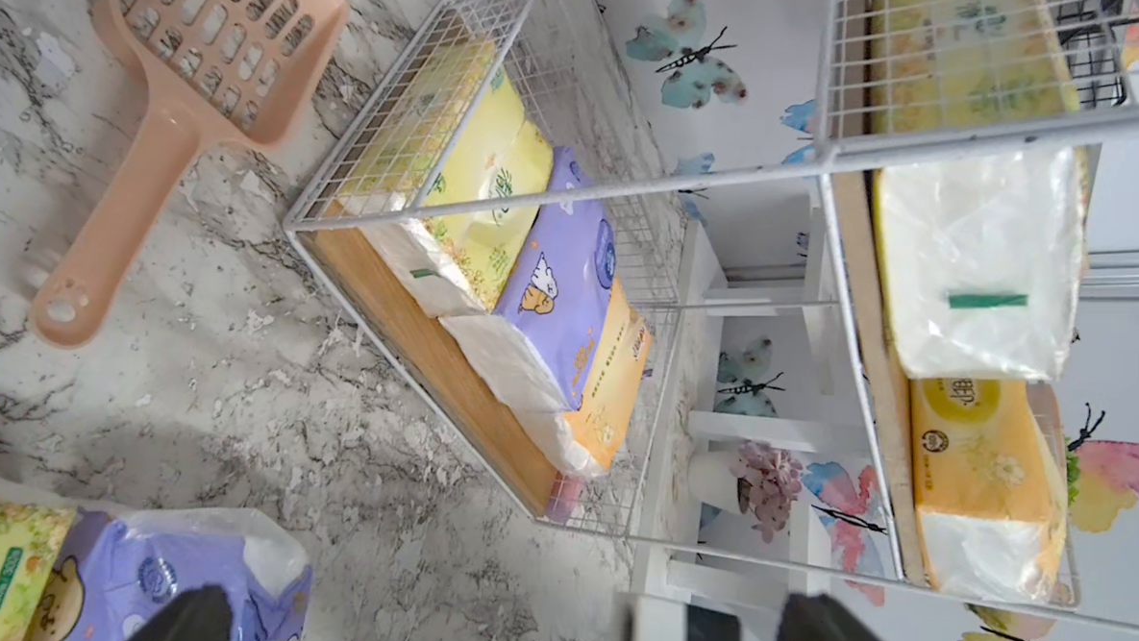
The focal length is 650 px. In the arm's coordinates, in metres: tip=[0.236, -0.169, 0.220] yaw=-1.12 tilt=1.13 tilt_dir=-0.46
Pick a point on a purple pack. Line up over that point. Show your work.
Purple pack: at (127, 564)
Spot straight below the gripper: (5, 494)
Error right in the picture ≈ 0.037 m
Error up in the picture ≈ -0.027 m
Picture right, in the arm's axes = (cos(yaw), sin(yaw)) = (cos(-1.12), sin(-1.12)) = (0.436, -0.900)
Picture up, in the arm's axes = (-sin(yaw), cos(yaw)) = (0.900, 0.436)
Move = error right × picture right + error up × picture up = 0.037 × (0.436, -0.900) + (-0.027) × (0.900, 0.436) = (-0.008, -0.045) m
Target = tip + move = (0.236, -0.169) + (-0.008, -0.045) = (0.228, -0.214) m
Length of the move = √((-0.008)² + (-0.045)²) = 0.046 m
Already lined up (within 0.02 m)? 0.046 ≥ 0.02, so no
